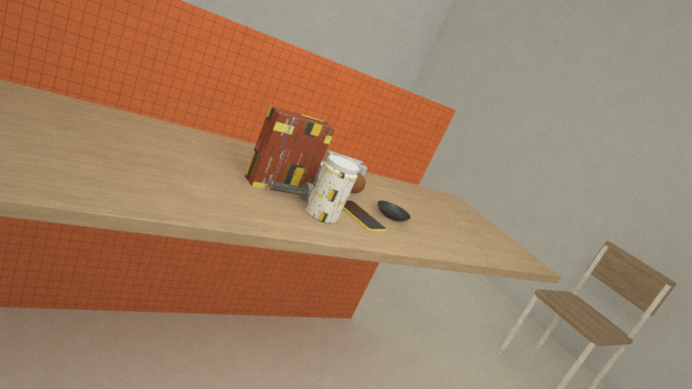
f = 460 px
In the real scene, the phone at 363,218 and the bowl at 393,211 are separated by 0.19 m, point to point.
In the real scene, the jar at 331,189 and the point at 351,201 are separated by 0.25 m, point to point.
In the real scene, the box at 288,149 and the point at 121,86 are separated by 0.69 m, point to point.
In the real scene, the point at 249,158 and the point at 289,151 are separated by 0.23 m, point to point.
In the real scene, the point at 243,145 and the point at 281,116 are separated by 0.36 m, point to point.
The range from the camera to the box at 288,149 is 1.15 m.
The distance between the camera and the bowl at 393,211 comes out to 1.42 m.
In this image, the depth of the phone at 363,218 is roughly 1.25 m.
